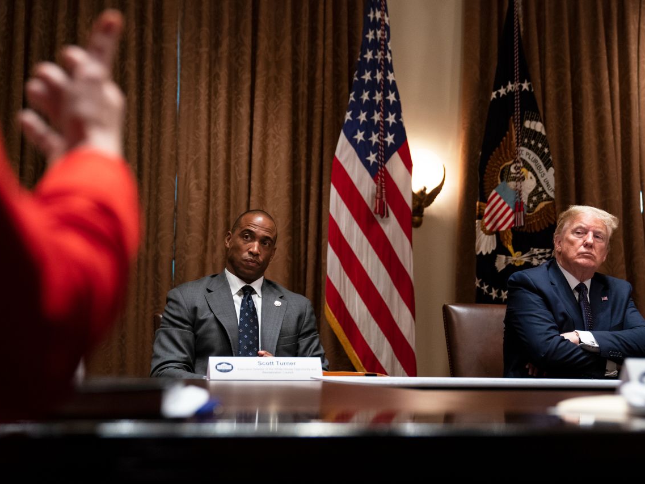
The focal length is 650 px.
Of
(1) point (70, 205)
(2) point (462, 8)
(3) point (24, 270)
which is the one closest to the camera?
(3) point (24, 270)

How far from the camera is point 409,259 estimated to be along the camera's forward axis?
426 centimetres

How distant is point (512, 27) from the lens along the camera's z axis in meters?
4.52

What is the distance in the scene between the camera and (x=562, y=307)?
3.05 meters

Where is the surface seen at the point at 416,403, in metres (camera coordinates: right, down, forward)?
(0.15, 0.27, 1.06)

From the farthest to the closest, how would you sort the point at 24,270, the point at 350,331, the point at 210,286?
the point at 350,331 → the point at 210,286 → the point at 24,270

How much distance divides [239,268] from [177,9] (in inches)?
82.7

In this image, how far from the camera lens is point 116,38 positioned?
1.80 ft

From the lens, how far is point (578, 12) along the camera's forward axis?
15.9 feet

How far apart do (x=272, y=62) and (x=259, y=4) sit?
428 millimetres

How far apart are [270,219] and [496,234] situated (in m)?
1.59

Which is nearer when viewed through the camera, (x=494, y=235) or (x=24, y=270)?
(x=24, y=270)

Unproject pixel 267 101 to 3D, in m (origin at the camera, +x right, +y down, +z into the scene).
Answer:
(-0.39, -0.99, 4.55)

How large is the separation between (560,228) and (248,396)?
8.48 feet

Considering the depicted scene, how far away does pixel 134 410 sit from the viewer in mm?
766

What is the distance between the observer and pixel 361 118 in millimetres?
4295

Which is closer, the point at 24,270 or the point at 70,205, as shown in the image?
the point at 24,270

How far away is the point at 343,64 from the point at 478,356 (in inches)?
94.3

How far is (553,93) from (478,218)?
1.19 m

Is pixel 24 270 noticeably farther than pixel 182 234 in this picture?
No

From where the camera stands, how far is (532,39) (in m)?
4.76

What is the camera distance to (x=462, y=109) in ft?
15.7

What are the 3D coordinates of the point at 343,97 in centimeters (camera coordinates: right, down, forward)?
(15, -103, 461)
